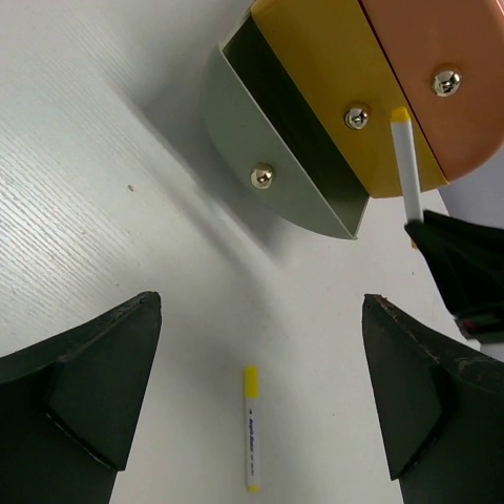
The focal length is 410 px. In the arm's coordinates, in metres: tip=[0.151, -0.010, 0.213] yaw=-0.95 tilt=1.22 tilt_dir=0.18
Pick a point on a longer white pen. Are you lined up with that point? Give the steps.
Longer white pen: pixel (402, 128)
Spot straight below the gripper: (43, 305)
Error right in the picture ≈ 0.133 m
Error up in the picture ≈ 0.112 m
Picture right, in the arm's axes = (cos(yaw), sin(yaw)) = (cos(-0.95), sin(-0.95)) = (0.582, -0.813)
Picture up, in the arm's axes = (-sin(yaw), cos(yaw)) = (0.813, 0.582)
Move = error right * picture right + error up * picture up = 0.133 * (0.582, -0.813) + 0.112 * (0.813, 0.582) = (0.168, -0.043) m
Goal = tip + move = (0.151, -0.010) + (0.168, -0.043) = (0.319, -0.053) m
Distance to move = sqrt(0.168^2 + (-0.043)^2) = 0.173 m
Lined up (within 0.02 m)? 0.173 >= 0.02, so no
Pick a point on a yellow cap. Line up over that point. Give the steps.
Yellow cap: pixel (251, 377)
Spot straight below the gripper: (43, 305)
Error right in the picture ≈ 0.197 m
Error up in the picture ≈ -0.071 m
Picture right, in the arm's axes = (cos(yaw), sin(yaw)) = (cos(-0.95), sin(-0.95)) = (0.582, -0.813)
Picture up, in the arm's axes = (-sin(yaw), cos(yaw)) = (0.813, 0.582)
Move = error right * picture right + error up * picture up = 0.197 * (0.582, -0.813) + (-0.071) * (0.813, 0.582) = (0.057, -0.201) m
Goal = tip + move = (0.151, -0.010) + (0.057, -0.201) = (0.208, -0.211) m
Distance to move = sqrt(0.057^2 + (-0.201)^2) = 0.209 m
Already lined up (within 0.02 m)? 0.209 >= 0.02, so no
